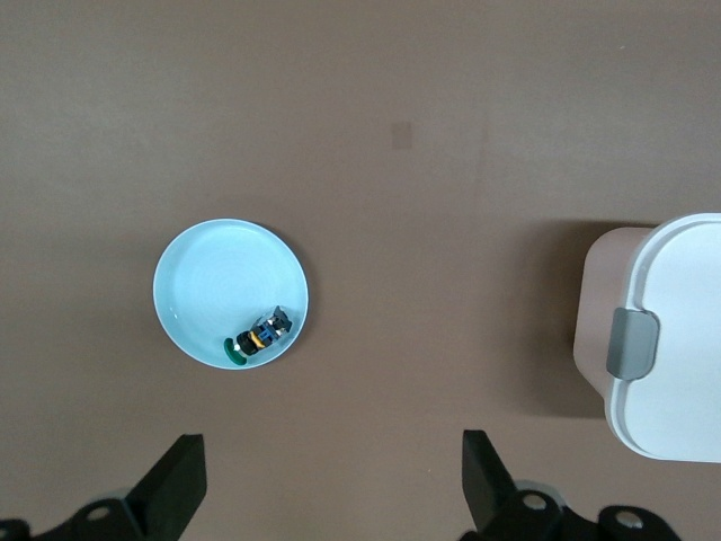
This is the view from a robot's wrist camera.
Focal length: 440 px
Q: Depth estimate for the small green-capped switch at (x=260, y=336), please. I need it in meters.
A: 0.508 m.
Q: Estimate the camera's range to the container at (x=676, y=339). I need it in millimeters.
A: 388 mm, roughly.
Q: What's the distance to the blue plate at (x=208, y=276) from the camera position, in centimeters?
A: The depth is 53.2 cm.
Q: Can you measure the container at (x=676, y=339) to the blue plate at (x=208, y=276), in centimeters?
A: About 49.4 cm.
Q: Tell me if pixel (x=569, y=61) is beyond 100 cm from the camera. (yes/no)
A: no
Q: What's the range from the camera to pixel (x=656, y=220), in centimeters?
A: Around 52.0 cm.
